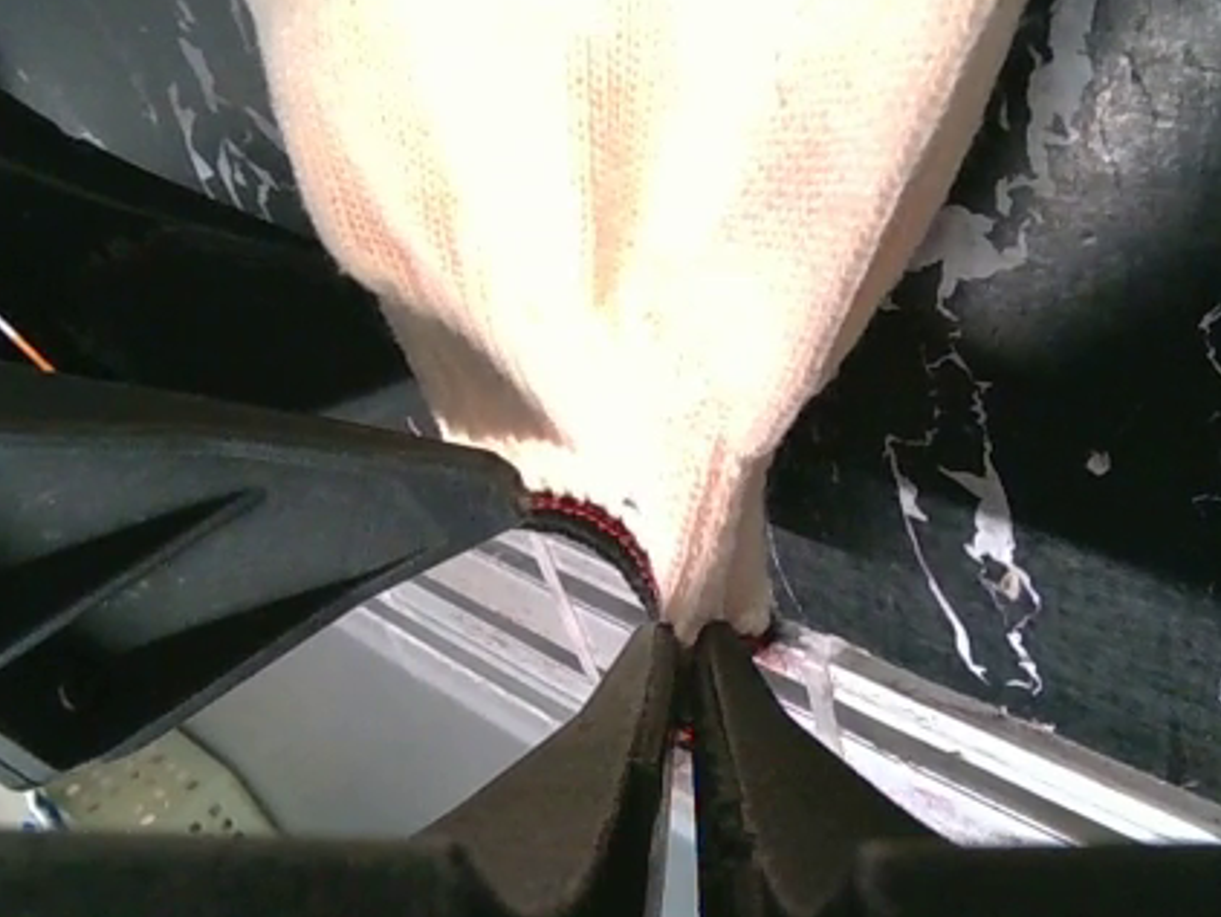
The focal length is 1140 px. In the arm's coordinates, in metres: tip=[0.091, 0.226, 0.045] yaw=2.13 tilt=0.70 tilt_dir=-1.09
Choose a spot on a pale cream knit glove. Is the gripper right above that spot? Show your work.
Pale cream knit glove: pixel (632, 65)
Where the gripper would land: (842, 502)
Gap right in the picture ≈ -0.021 m
Gap up in the picture ≈ 0.067 m
Picture right, in the arm's axes = (cos(yaw), sin(yaw)) = (cos(2.13), sin(2.13)) = (-0.531, 0.848)
Picture up, in the arm's axes = (-sin(yaw), cos(yaw)) = (-0.848, -0.531)
Move = gap right × picture right + gap up × picture up = -0.021 × (-0.531, 0.848) + 0.067 × (-0.848, -0.531) = (-0.046, -0.053) m
Goal = tip + move = (0.091, 0.226) + (-0.046, -0.053) = (0.045, 0.173) m
Distance to move = √((-0.046)² + (-0.053)²) = 0.070 m
Lined up (within 0.02 m)? 0.070 ≥ 0.02, so no
